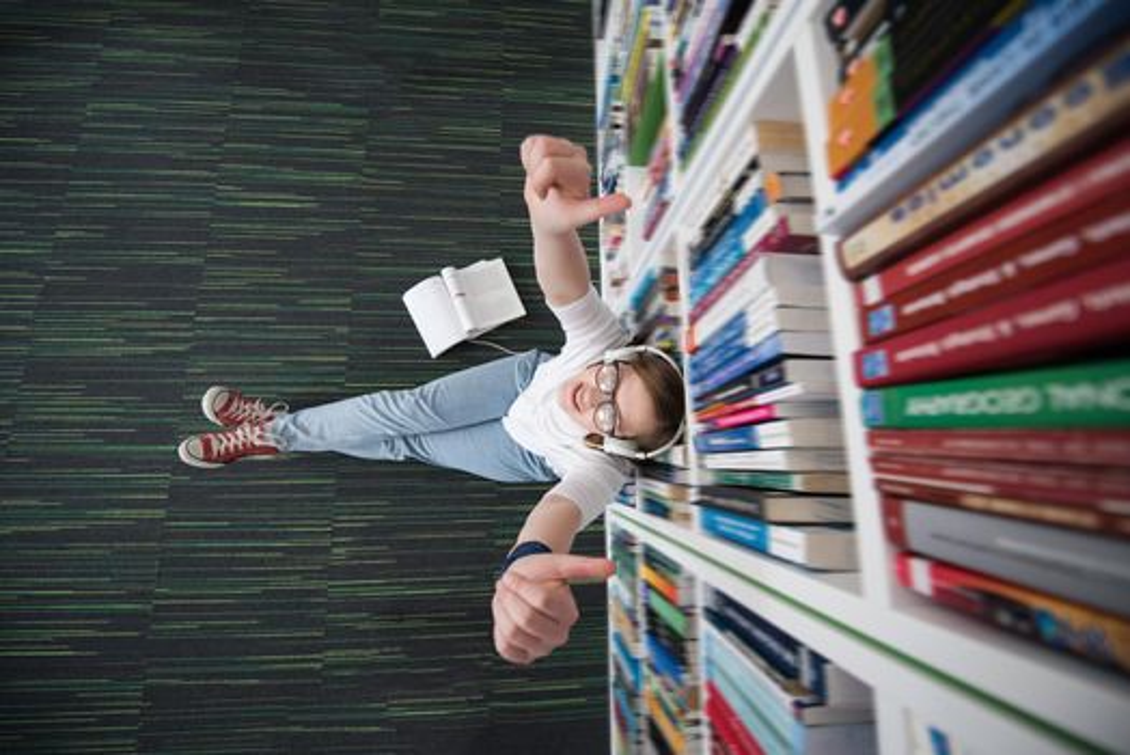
Prompt: What's the white headphones's width?
Response: 7.2 inches

Prompt: Compute the real length of the red sneaker at column 227, row 445.
Response: 8.3 inches

Prompt: will need to grip the colorful book at column 1010, row 400, how wide is it
Response: 1.5 inches

Prompt: Let me know the depth of the red book at column 1014, row 479.
Response: 18.9 inches

Prompt: Estimate the actual length of the open book at column 462, row 303.
Response: 9.9 inches

